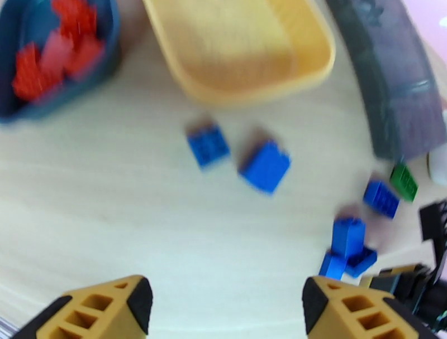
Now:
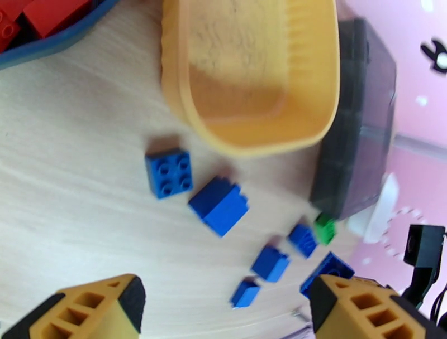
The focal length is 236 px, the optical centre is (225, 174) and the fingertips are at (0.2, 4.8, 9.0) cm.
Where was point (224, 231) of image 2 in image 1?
[272, 188]
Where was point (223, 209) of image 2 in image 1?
[264, 166]
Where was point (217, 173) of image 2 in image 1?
[257, 140]
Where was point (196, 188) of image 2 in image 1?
[240, 156]
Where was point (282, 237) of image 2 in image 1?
[357, 199]
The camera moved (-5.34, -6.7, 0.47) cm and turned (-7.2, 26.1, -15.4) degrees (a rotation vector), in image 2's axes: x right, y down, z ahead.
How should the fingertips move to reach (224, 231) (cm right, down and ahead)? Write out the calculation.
Same point in image 1: (272, 188)
Lens distortion: small
Without the rotation = (272, 188) rotated by (7.2, -26.1, 15.4) degrees = (162, 156)
Parallax in y = 156 - 231 = -75 px
Pixels from centre = 156 - 174 = -18 px
Depth = (focal length × move down - pixels from centre × move ahead) / parallax = (236 × (-6.7) - (-18) × 0.47) / (-75) = (-1581.2 - (-8.46)) / (-75) = -1572.74 / (-75) = 21.0 cm
Right of the camera = (x - centre x) × depth / focal length = (224 - 225) × 21.0 / 236 = -0.1 cm
Down from the camera = (y - centre y) × depth / focal length = (231 - 174) × 21.0 / 236 = 5.1 cm
Offset = (right, down, depth) - fingertips = (-0.1, 5.1, 21.0) - (0.2, 4.8, 9.0) = (-0.3, 0.3, 12.0) cm
If I closed now, would that point be between the fingertips? no
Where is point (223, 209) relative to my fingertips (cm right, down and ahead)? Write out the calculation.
Same point in image 1: (264, 166)
Lens distortion: small
Without the rotation = (264, 166) rotated by (7.2, -26.1, 15.4) degrees = (160, 131)
Parallax in y = 131 - 209 = -78 px
Pixels from centre = 131 - 174 = -43 px
Depth = (focal length × move down - pixels from centre × move ahead) / parallax = (236 × (-6.7) - (-43) × 0.47) / (-78) = (-1581.2 - (-20.21)) / (-78) = -1560.99 / (-78) = 20.0 cm
Right of the camera = (x - centre x) × depth / focal length = (223 - 225) × 20.0 / 236 = -0.2 cm
Down from the camera = (y - centre y) × depth / focal length = (209 - 174) × 20.0 / 236 = 3.0 cm
Offset = (right, down, depth) - fingertips = (-0.2, 3.0, 20.0) - (0.2, 4.8, 9.0) = (-0.4, -1.8, 11.0) cm
If I closed now, would that point be between the fingertips? no
